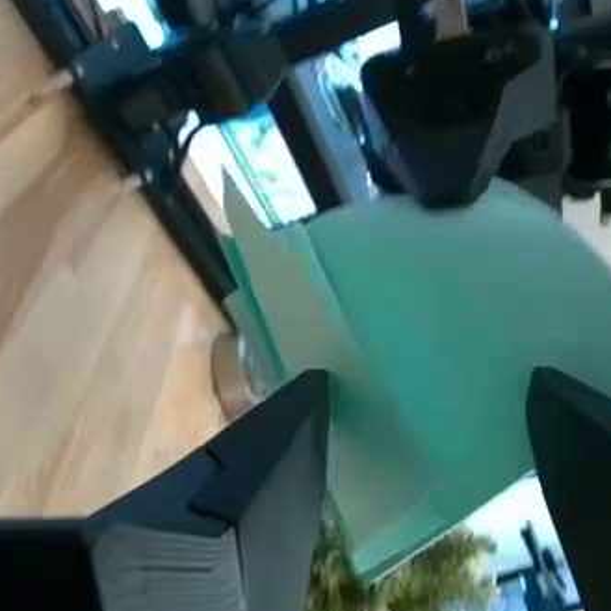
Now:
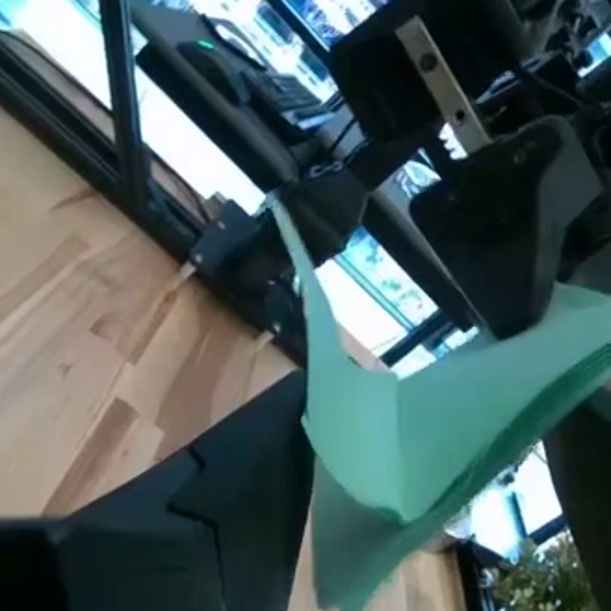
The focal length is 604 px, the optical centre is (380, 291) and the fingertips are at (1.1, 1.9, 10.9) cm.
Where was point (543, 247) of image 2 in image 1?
[491, 146]
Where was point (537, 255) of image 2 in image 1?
[485, 149]
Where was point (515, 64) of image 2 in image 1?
out of view
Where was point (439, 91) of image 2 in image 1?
out of view
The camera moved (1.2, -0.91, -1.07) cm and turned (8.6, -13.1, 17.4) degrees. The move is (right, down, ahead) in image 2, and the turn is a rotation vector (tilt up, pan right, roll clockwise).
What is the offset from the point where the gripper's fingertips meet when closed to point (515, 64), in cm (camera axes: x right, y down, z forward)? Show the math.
Match in image 1: out of view, so can't triangulate
Estimated depth ≈ 20.7 cm
Right of the camera = (x − centre x) × depth / focal length = (515 − 380) × 20.7 / 604 = 4.6 cm
Down from the camera = (y − centre y) × depth / focal length = (64 − 291) × 20.7 / 604 = -7.8 cm
Offset = (right, down, depth) − fingertips = (4.6, -7.8, 20.7) − (1.1, 1.9, 10.9) = (3.5, -9.7, 9.8) cm
Between the fingers? no
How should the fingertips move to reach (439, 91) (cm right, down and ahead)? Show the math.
Match in image 1: out of view, so can't triangulate
Estimated depth ≈ 20.9 cm
Right of the camera = (x − centre x) × depth / focal length = (439 − 380) × 20.9 / 604 = 2.0 cm
Down from the camera = (y − centre y) × depth / focal length = (91 − 291) × 20.9 / 604 = -6.9 cm
Offset = (right, down, depth) − fingertips = (2.0, -6.9, 20.9) − (1.1, 1.9, 10.9) = (0.9, -8.8, 10.0) cm
Between the fingers? no
